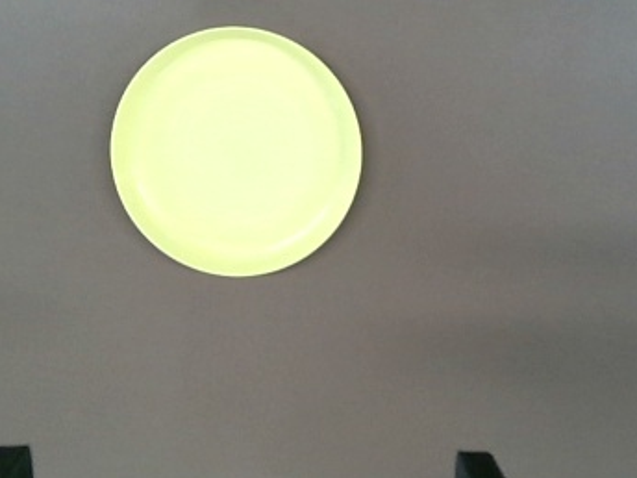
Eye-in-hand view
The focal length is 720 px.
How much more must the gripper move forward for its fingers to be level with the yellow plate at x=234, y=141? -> Approx. 0.382 m.
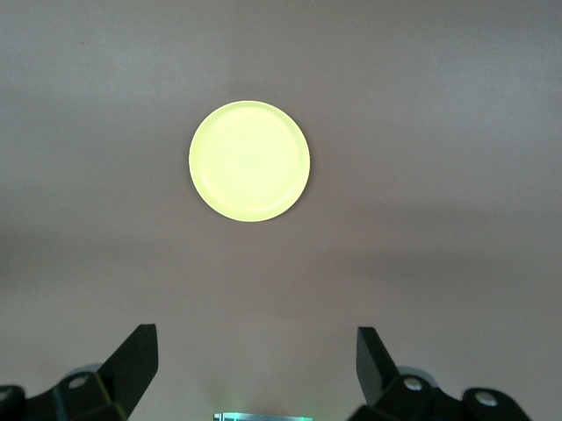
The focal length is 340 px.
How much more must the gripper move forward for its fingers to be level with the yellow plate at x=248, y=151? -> Approx. 0.376 m.
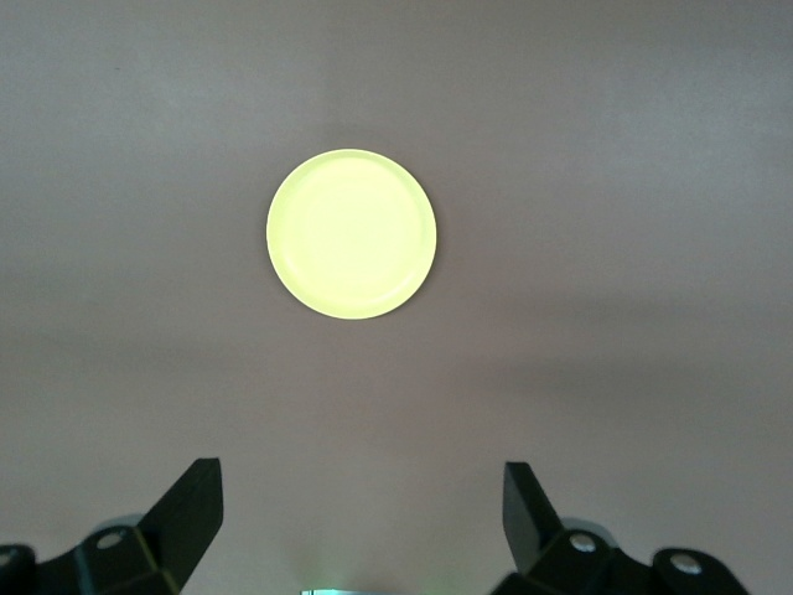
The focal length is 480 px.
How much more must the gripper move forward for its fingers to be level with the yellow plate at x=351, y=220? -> Approx. 0.378 m.
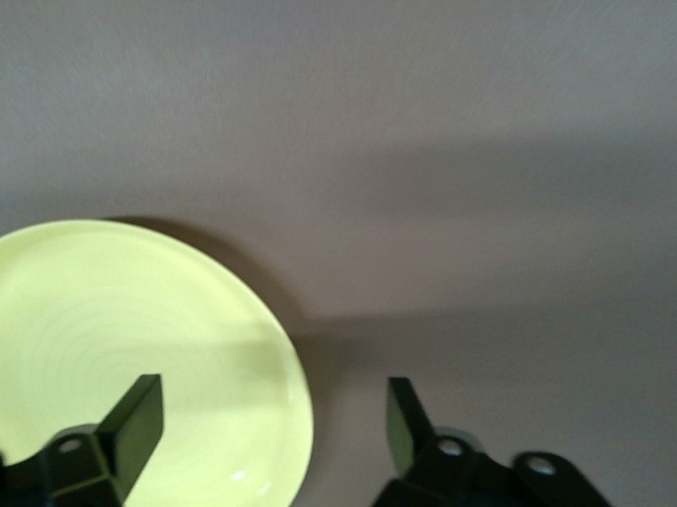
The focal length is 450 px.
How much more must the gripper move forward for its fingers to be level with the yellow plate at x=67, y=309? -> Approx. 0.045 m.
